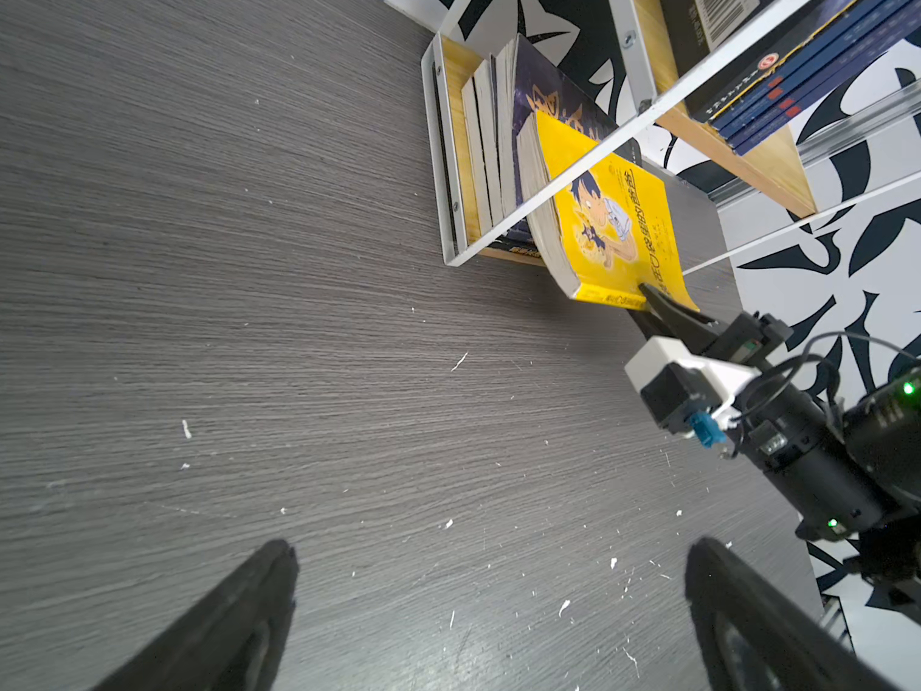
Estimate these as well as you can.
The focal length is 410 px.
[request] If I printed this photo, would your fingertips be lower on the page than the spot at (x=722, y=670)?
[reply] No.
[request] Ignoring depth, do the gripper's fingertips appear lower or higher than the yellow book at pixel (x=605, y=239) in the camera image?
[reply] Lower.
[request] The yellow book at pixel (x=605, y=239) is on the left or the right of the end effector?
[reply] Right.
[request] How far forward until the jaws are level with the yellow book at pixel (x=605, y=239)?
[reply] 27.6 cm.
